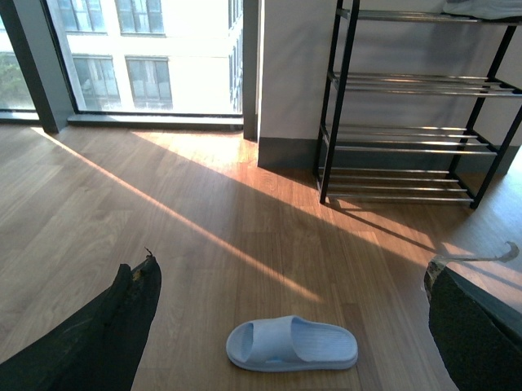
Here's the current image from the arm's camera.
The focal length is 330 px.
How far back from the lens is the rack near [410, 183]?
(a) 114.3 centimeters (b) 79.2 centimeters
(a)
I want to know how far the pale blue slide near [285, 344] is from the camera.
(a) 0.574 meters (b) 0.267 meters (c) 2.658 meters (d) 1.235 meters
(a)
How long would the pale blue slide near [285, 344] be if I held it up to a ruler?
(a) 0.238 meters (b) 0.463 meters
(a)
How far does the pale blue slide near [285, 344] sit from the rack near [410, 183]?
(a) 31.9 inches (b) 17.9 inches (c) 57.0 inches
(a)
